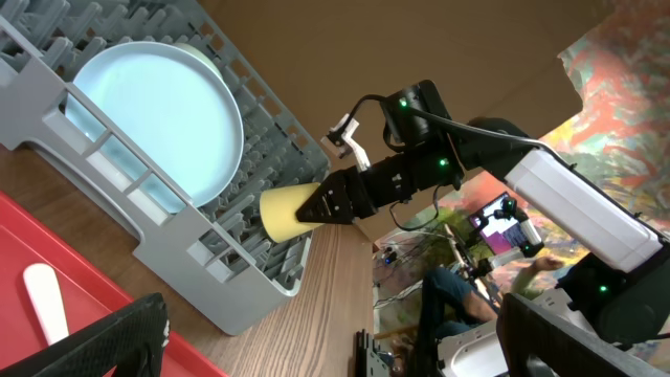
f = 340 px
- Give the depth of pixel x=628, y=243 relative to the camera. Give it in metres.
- 0.375 metres.
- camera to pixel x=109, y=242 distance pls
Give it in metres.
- 0.366 metres.
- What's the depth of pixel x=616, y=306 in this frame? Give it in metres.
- 0.378 metres.
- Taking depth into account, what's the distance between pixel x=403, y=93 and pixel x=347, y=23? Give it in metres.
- 0.440 metres.
